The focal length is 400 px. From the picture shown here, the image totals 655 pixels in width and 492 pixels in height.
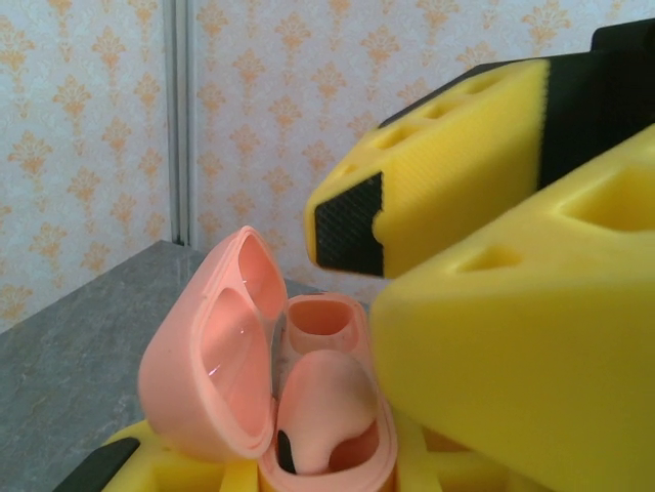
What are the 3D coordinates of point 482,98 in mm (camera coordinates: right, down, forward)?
(34, -32, 86)

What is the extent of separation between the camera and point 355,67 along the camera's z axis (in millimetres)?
618

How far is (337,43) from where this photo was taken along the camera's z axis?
61.2 cm

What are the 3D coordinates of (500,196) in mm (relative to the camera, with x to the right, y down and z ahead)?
(42, -12, 94)

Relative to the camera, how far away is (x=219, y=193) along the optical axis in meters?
0.79

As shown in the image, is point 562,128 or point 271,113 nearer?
point 562,128

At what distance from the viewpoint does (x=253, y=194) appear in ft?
2.52

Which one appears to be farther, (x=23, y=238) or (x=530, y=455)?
(x=23, y=238)

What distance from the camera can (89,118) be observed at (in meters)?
0.57

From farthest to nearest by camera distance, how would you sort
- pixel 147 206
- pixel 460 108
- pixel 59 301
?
1. pixel 147 206
2. pixel 59 301
3. pixel 460 108

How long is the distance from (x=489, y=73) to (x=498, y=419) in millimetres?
83

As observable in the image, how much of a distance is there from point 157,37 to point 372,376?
2.403ft

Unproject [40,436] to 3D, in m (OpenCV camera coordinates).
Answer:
(-0.293, 0.196, 0.414)

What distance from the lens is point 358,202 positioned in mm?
83

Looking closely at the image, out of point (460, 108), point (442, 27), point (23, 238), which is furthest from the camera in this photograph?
point (442, 27)

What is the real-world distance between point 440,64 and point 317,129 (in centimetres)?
21.4

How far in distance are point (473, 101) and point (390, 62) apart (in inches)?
22.57

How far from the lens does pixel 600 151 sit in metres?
0.10

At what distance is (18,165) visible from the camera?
49.4 cm

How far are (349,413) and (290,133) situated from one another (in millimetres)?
668

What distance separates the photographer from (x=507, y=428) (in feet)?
0.14

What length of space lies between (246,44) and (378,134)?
2.134ft

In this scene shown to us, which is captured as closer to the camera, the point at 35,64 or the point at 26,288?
the point at 35,64
